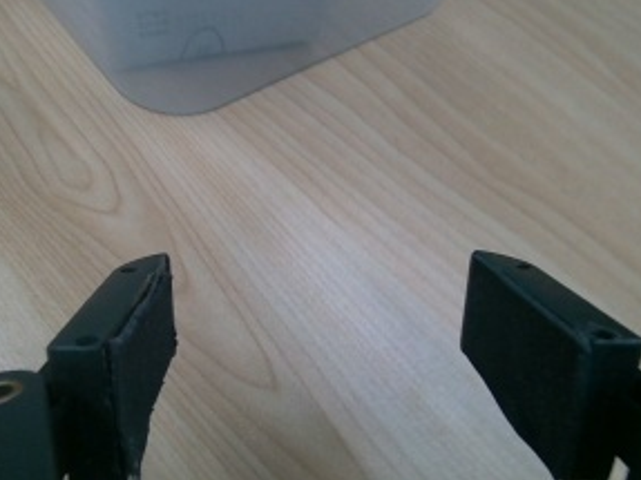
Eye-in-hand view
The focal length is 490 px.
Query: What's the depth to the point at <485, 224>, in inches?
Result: 7.2 in
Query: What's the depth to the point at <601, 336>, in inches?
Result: 2.8 in
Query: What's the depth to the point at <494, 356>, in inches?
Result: 3.5 in
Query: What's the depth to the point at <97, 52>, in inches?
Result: 6.9 in
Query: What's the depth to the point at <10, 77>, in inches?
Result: 6.7 in
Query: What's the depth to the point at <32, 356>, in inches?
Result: 4.9 in
